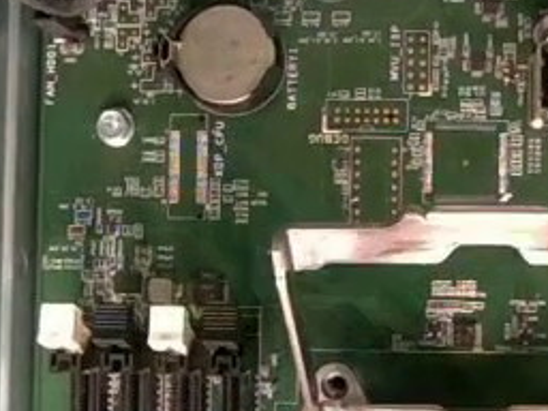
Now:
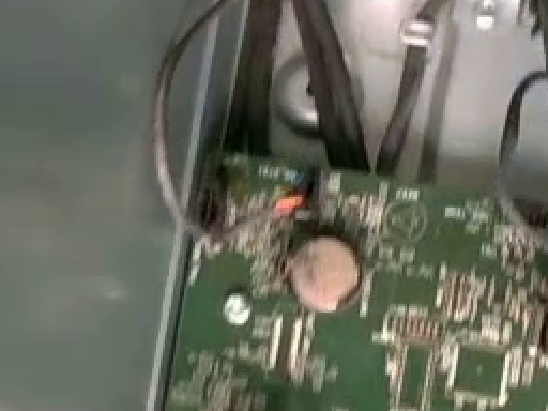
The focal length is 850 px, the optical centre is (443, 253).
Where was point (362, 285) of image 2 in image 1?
[285, 70]
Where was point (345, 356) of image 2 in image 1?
[275, 171]
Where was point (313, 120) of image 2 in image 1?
out of view
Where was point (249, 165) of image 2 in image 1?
out of view
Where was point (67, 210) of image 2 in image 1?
out of view
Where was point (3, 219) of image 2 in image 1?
out of view
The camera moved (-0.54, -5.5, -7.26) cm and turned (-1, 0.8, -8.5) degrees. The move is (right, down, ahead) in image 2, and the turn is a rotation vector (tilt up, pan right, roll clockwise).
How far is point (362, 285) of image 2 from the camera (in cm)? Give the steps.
In image 1: (285, 70)
Lens distortion: small
Corrected for the turn = (285, 70) rotated by (1, -0.8, 8.5) degrees = (302, 32)
Parallax in y = 32 - 285 = -253 px
Pixels from centre = 32 - 253 = -221 px
Depth = (focal length * move down - pixels from centre * move ahead) / parallax = (850 * (-5.5) - (-221) * (-7.26)) / (-253) = (-4675 - 1604.46) / (-253) = -6279.46 / (-253) = 24.8 cm
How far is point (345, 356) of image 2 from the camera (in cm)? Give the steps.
In image 1: (275, 171)
Lens distortion: small
Corrected for the turn = (275, 171) rotated by (1, -0.8, 8.5) degrees = (277, 131)
Parallax in y = 131 - 356 = -225 px
Pixels from centre = 131 - 253 = -122 px
Depth = (focal length * move down - pixels from centre * move ahead) / parallax = (850 * (-5.5) - (-122) * (-7.26)) / (-225) = (-4675 - 885.72) / (-225) = -5560.72 / (-225) = 24.7 cm
